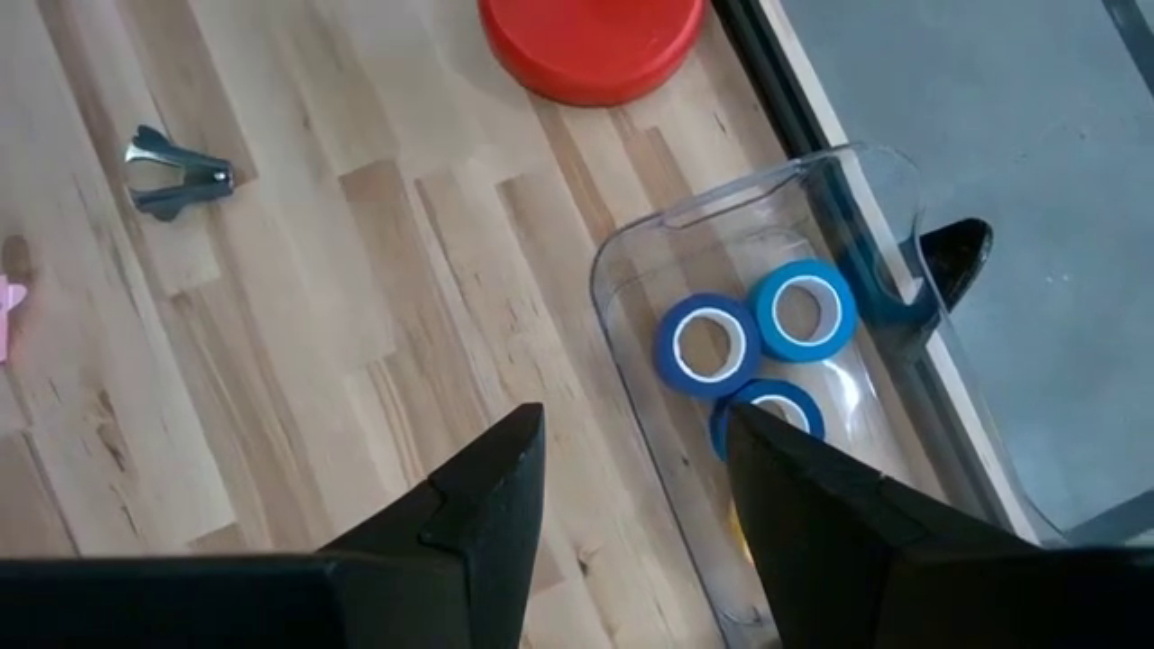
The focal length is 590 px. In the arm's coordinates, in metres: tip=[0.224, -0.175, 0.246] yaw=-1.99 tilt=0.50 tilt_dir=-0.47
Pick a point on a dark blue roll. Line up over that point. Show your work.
Dark blue roll: at (711, 307)
Spot straight below the gripper: (593, 413)
Error right in the picture ~ 0.069 m
Error up in the picture ~ 0.062 m
Picture right, in the arm's axes = (cos(yaw), sin(yaw)) = (cos(-1.99), sin(-1.99)) = (-0.407, -0.913)
Picture up, in the arm's axes = (-sin(yaw), cos(yaw)) = (0.913, -0.407)
Move = error right * picture right + error up * picture up = 0.069 * (-0.407, -0.913) + 0.062 * (0.913, -0.407) = (0.029, -0.088) m
Target = tip + move = (0.224, -0.175) + (0.029, -0.088) = (0.253, -0.263) m
Distance to move = sqrt(0.029**2 + (-0.088)**2) = 0.093 m
Lined up already (within 0.02 m)? 0.093 >= 0.02, so no
